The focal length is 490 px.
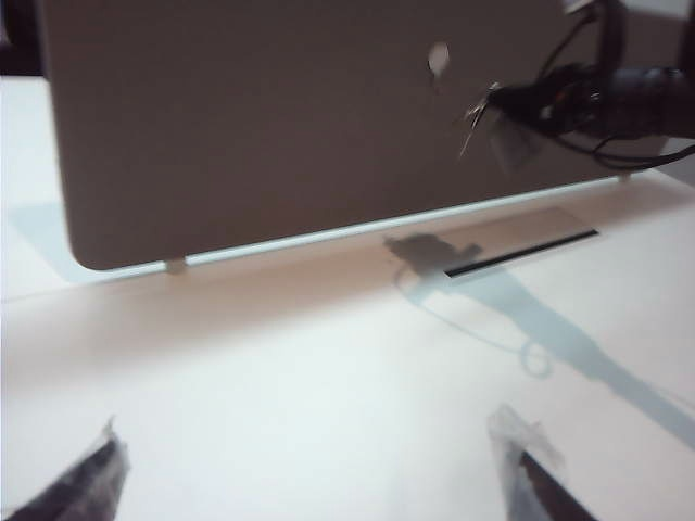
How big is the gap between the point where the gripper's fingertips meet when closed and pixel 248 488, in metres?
0.310

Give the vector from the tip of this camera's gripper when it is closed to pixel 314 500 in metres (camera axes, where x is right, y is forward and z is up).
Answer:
(-0.022, 0.274, -0.141)

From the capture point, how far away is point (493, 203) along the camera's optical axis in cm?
88.0

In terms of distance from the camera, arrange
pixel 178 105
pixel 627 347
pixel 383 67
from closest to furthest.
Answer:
1. pixel 178 105
2. pixel 383 67
3. pixel 627 347

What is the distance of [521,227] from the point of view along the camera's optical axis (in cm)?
82.4

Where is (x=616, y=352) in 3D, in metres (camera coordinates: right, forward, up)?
(0.309, 0.590, -0.108)

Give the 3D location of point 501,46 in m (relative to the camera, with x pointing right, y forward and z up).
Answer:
(0.185, 0.634, 0.276)

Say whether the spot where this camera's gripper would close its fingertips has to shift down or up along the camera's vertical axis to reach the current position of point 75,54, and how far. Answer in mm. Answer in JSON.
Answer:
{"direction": "up", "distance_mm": 198}

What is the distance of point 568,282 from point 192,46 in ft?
1.847

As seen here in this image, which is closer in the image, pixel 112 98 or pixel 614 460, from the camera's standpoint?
pixel 112 98

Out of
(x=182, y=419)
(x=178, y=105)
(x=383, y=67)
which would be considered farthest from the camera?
(x=383, y=67)

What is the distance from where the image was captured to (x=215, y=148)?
49.3 cm

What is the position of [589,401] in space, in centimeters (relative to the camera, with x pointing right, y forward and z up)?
(24.0, 51.2, -14.4)

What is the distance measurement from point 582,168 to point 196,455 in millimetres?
849

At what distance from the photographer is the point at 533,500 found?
80mm

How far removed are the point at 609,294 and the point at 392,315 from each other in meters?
0.340

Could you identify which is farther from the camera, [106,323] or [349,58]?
[349,58]

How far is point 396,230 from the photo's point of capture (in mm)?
736

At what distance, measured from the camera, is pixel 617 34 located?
39.9 cm

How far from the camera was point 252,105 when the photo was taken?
1.606 ft

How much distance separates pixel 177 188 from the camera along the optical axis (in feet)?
1.628

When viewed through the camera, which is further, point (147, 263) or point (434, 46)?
point (434, 46)

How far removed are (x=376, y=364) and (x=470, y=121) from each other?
377mm

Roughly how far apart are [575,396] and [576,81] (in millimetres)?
311

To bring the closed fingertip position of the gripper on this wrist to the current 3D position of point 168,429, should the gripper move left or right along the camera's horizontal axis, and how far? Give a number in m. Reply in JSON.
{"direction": "left", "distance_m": 0.141}

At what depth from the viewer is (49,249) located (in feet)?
1.811

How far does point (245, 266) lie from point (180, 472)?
0.272 m
